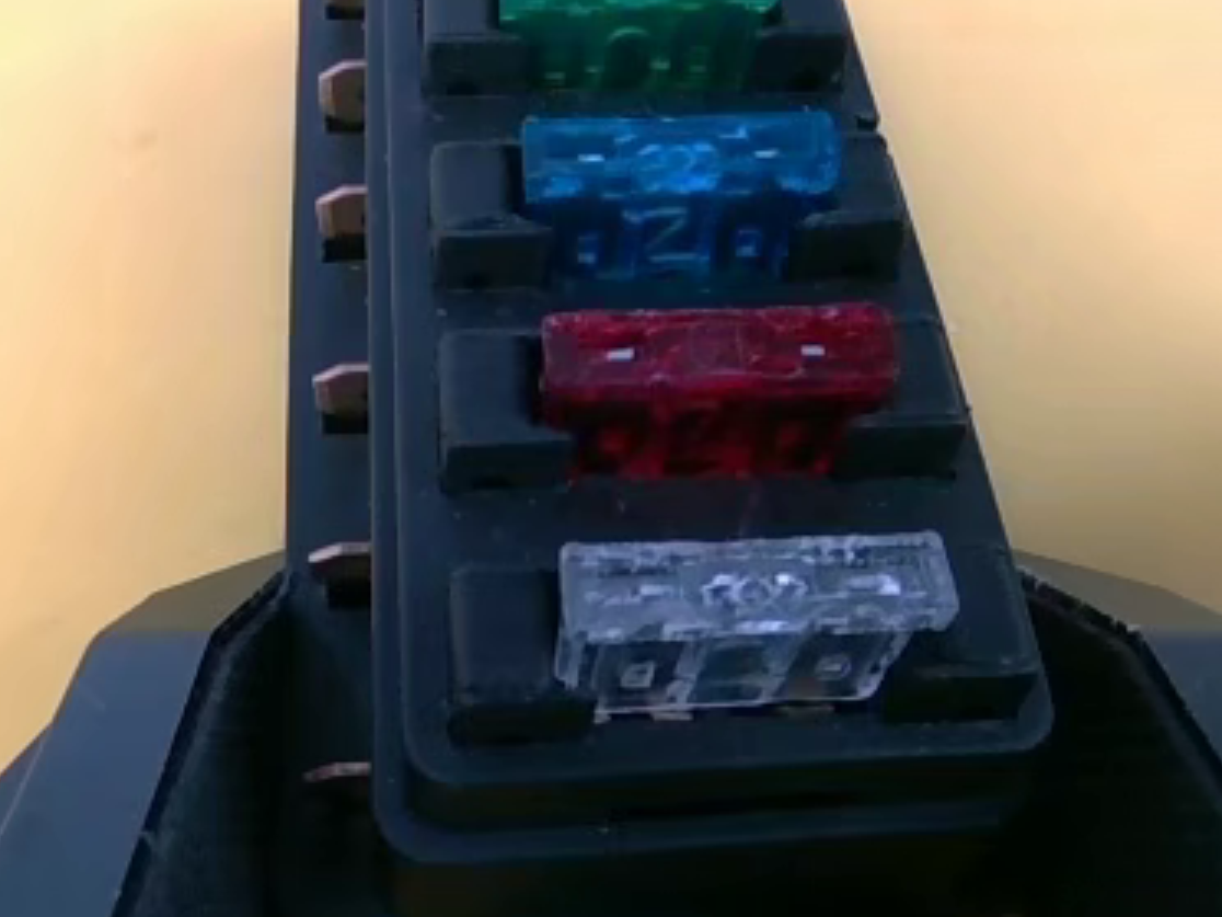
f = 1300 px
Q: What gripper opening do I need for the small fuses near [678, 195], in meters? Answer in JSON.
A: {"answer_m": 0.012}
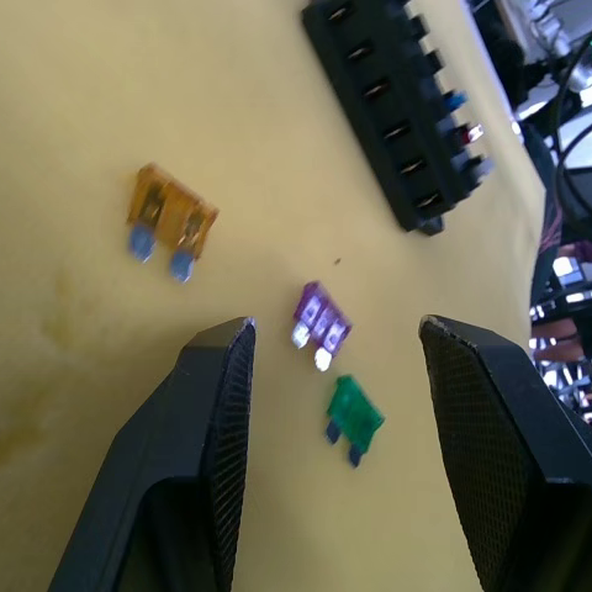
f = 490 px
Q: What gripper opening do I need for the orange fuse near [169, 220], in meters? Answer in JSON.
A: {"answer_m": 0.018}
